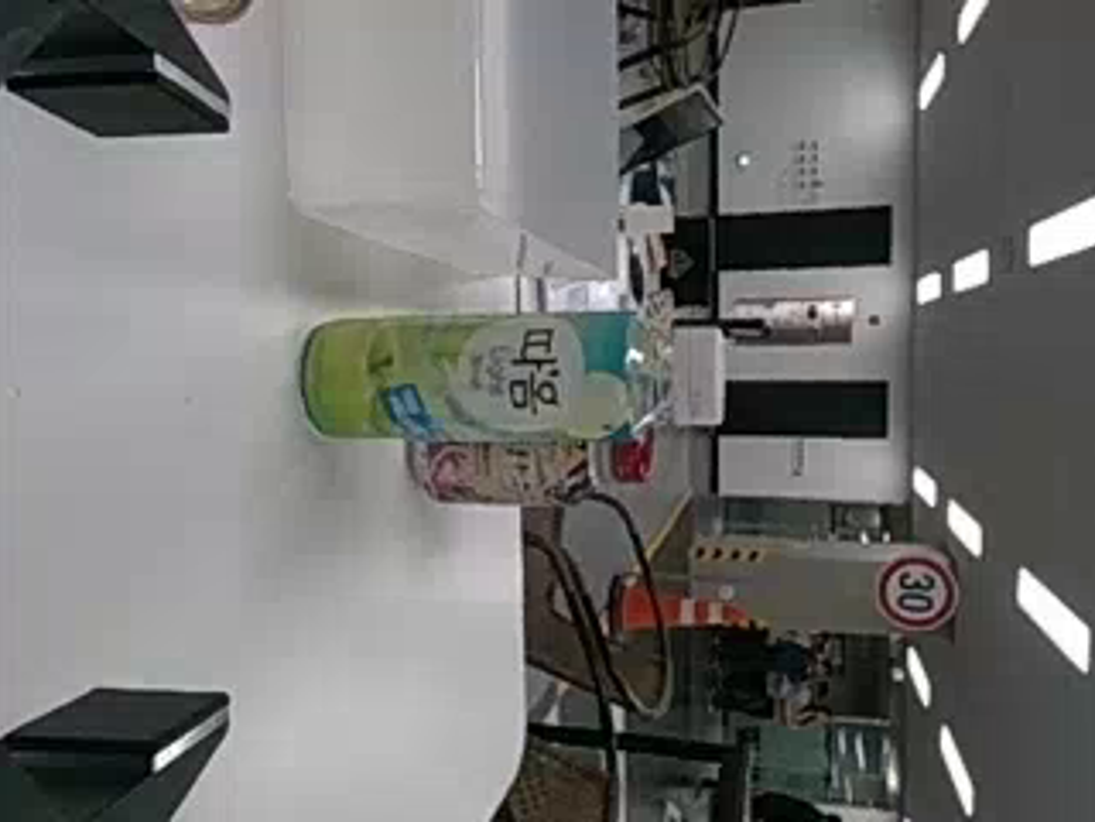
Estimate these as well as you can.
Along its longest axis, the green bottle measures 0.165 m.
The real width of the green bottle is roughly 0.052 m.
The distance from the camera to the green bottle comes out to 0.303 m.
